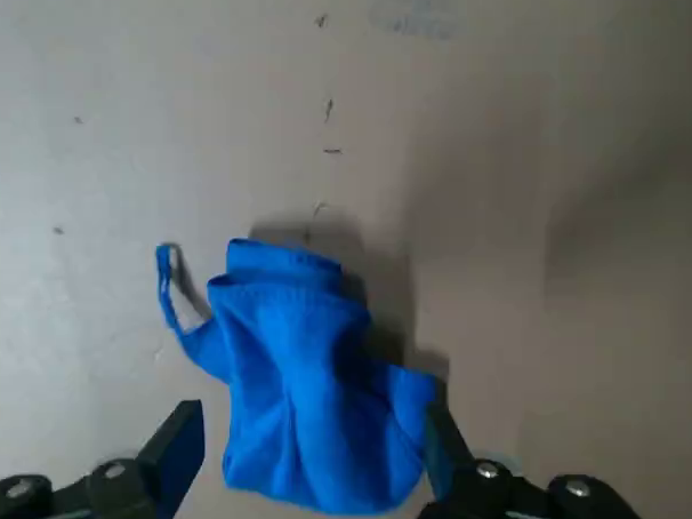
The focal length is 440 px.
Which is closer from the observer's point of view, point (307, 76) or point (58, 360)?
point (307, 76)

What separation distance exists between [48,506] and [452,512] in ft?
0.287

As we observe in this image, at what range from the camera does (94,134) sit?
0.681ft

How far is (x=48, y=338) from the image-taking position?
0.779 ft

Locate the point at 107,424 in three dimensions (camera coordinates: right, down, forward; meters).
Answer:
(-0.138, 0.095, 0.253)

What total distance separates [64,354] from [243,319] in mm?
114

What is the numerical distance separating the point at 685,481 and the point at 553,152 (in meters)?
0.211

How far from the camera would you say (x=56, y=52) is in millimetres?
197

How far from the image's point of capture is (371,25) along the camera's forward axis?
0.193 m

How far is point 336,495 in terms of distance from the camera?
22.4cm

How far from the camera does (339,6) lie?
0.626ft

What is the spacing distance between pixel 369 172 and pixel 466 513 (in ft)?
0.522

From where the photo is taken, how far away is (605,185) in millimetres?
212

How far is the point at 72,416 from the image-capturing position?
251mm

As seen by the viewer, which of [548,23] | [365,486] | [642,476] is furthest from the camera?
[642,476]

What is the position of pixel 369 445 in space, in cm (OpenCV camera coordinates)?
(1.2, 9.3, 22.2)

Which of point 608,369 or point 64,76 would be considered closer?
point 64,76
